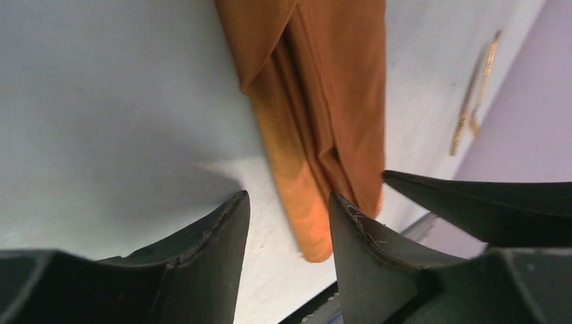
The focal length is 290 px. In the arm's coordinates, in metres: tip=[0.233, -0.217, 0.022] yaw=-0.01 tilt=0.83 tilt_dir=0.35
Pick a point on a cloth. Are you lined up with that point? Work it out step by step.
Cloth: at (306, 44)
Going straight down, the gripper lands at: (262, 183)
Gap right in the picture ≈ 0.018 m
Gap up in the picture ≈ 0.071 m
Picture right, in the arm's axes = (cos(yaw), sin(yaw)) = (cos(-0.01), sin(-0.01)) = (1.000, -0.010)
Picture up, in the arm's axes = (-sin(yaw), cos(yaw)) = (0.010, 1.000)
Move = gap right × picture right + gap up × picture up = 0.018 × (1.000, -0.010) + 0.071 × (0.010, 1.000) = (0.019, 0.071) m
New position = tip + move = (0.233, -0.217) + (0.019, 0.071) = (0.252, -0.146) m
Distance to move = √(0.019² + 0.071²) = 0.073 m
Lined up (within 0.02 m)? 0.073 ≥ 0.02, so no
